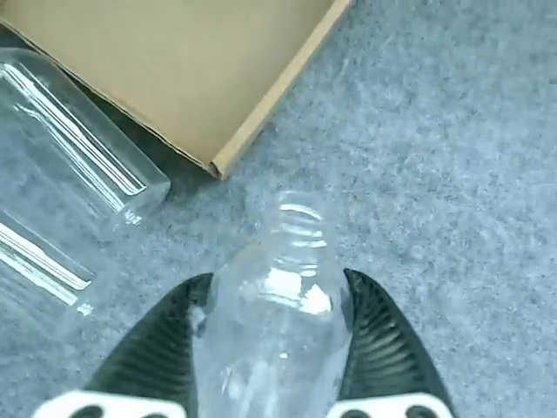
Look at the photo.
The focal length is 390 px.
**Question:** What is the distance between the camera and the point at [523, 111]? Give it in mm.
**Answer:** About 232 millimetres.

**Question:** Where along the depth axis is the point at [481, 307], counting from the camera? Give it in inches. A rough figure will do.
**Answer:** About 9 inches.

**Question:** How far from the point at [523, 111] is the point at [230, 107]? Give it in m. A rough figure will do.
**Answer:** About 0.17 metres.

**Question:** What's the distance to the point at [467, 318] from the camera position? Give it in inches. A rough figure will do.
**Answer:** About 9 inches.

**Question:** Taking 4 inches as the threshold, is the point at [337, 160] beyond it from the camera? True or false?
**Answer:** True.

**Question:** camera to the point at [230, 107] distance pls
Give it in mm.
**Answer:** About 213 millimetres.

